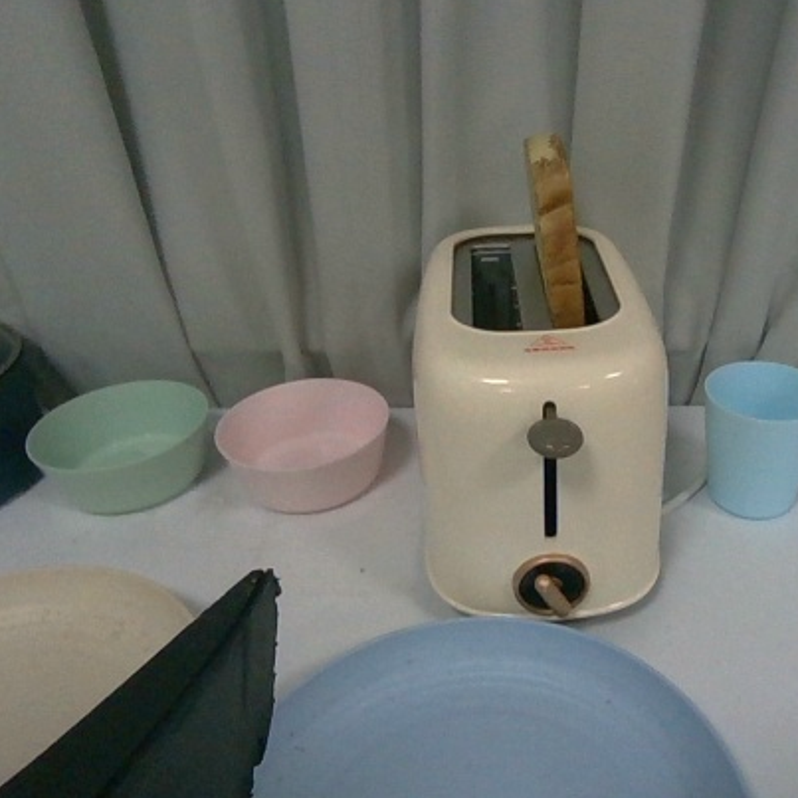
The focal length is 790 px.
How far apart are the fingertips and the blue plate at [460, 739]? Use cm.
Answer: 30.0 centimetres
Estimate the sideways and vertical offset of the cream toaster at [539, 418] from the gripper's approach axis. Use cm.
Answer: 0.7 centimetres right, then 11.8 centimetres down
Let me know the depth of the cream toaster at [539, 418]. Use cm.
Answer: 35.9 centimetres
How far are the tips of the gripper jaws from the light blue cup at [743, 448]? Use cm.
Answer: 40.5 centimetres
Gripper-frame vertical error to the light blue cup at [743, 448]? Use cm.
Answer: 19.8 centimetres down
